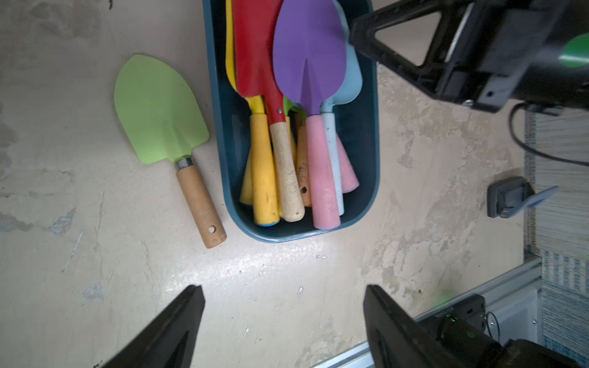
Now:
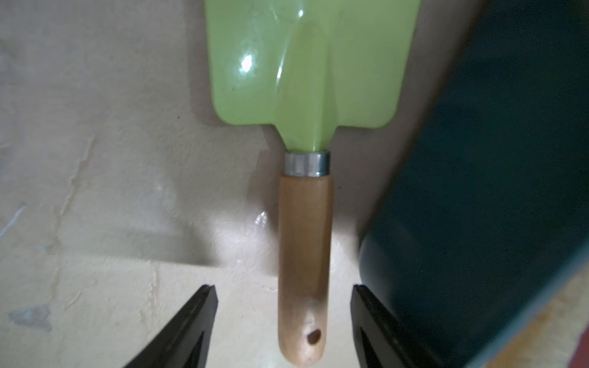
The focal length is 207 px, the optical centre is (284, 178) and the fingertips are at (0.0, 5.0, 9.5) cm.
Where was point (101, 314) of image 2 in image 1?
[125, 281]
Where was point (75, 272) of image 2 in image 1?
[108, 258]
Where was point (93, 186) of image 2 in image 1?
[107, 212]
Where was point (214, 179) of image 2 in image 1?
[154, 189]
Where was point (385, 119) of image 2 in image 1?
[207, 137]
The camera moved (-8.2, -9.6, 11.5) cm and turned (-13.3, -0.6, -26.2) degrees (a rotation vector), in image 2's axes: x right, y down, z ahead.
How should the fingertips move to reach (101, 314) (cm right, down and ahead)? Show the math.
Match in image 1: (125, 281)
Lens distortion: small
Corrected for the turn = (125, 281) rotated by (13.3, 0.6, 26.2) degrees = (118, 154)
Disparity in y = 154 - 314 = -160 px
Pixels from centre = 154 - 178 = -24 px
Depth = (focal length * move down - pixels from centre * move ahead) / disparity = (207 * (-9.6) - (-24) * 11.5) / (-160) = (-1987.2 - (-276)) / (-160) = -1711.2 / (-160) = 10.7 cm
Right of the camera: about -9.5 cm
Down from the camera: about 6.7 cm
From the fingertips = (right, down, depth) - fingertips = (-9.5, 6.7, 10.7) - (0.0, 5.0, 9.5) = (-9.5, 1.7, 1.2) cm
Would the fingertips close on that exact spot? no
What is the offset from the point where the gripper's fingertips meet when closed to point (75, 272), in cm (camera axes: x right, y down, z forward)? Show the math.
Match in image 1: (108, 258)
Lens distortion: small
Corrected for the turn = (108, 258) rotated by (13.3, 0.6, 26.2) degrees = (108, 126)
Disparity in y = 126 - 272 = -146 px
Pixels from centre = 126 - 178 = -52 px
Depth = (focal length * move down - pixels from centre * move ahead) / disparity = (207 * (-9.6) - (-52) * 11.5) / (-146) = (-1987.2 - (-598)) / (-146) = -1389.2 / (-146) = 9.5 cm
Right of the camera: about -9.7 cm
Down from the camera: about 4.1 cm
From the fingertips = (right, down, depth) - fingertips = (-9.7, 4.1, 9.5) - (0.0, 5.0, 9.5) = (-9.7, -0.9, 0.0) cm
Would the fingertips close on that exact spot? no
